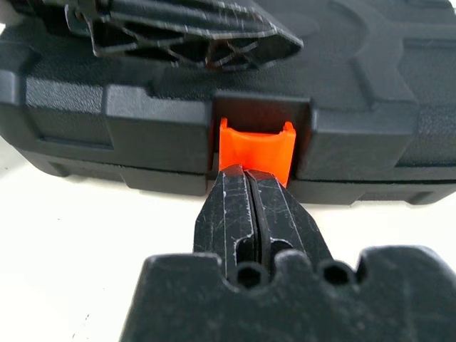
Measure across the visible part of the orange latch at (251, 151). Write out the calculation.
Actual span ≈ 2.7 cm
Edge pixels: (218, 150), (293, 154)
Span in the image = √((293 − 218)² + (154 − 150)²) = 75 px
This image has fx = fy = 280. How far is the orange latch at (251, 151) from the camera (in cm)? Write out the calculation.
Distance from the camera = focal length × actual span ÷ span in the image = 280 × 2.7 ÷ 75 = 10.1 cm
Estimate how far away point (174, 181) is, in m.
0.130
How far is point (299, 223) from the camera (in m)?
0.067
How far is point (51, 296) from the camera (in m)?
0.113
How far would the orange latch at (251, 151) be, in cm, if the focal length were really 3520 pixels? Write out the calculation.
Distance from the camera = focal length × actual span ÷ span in the image = 3520 × 2.7 ÷ 75 = 126.7 cm
